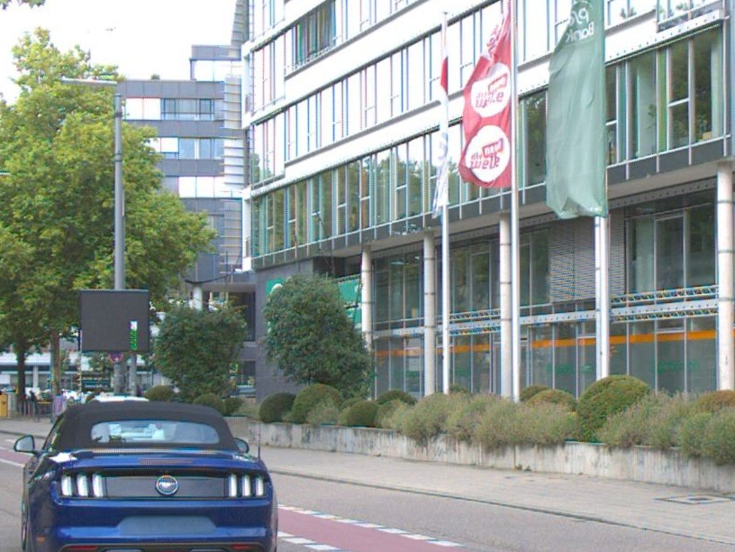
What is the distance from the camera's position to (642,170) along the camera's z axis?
3720 cm

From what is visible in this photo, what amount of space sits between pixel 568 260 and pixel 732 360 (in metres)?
9.99

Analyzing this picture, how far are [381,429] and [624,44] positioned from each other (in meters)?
12.4

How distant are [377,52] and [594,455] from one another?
3149 centimetres

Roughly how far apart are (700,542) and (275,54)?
1988 inches

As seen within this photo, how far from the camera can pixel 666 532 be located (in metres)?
16.6

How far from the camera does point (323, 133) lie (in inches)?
2306

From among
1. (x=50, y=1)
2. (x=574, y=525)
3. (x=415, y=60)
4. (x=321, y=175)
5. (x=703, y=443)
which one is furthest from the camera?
(x=321, y=175)

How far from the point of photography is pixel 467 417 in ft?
93.0

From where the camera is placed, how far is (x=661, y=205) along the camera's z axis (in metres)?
39.7

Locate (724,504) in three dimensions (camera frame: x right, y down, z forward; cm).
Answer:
(473, 287, 1901)

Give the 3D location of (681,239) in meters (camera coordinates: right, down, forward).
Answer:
(8.94, -0.99, 41.32)

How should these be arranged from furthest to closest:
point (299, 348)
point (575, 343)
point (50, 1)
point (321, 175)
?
point (321, 175) > point (575, 343) > point (299, 348) > point (50, 1)

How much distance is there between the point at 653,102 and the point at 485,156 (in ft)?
32.9

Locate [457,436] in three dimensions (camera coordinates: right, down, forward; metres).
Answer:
(1.77, 2.99, 28.45)

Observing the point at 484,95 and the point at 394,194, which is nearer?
the point at 484,95

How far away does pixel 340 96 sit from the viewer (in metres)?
56.3

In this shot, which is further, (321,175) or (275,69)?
(275,69)

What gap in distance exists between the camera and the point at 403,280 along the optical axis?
5487cm

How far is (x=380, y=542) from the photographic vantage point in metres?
15.4

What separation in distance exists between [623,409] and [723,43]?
13391 mm

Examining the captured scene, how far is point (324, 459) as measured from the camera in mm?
33963

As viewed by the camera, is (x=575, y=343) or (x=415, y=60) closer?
(x=575, y=343)
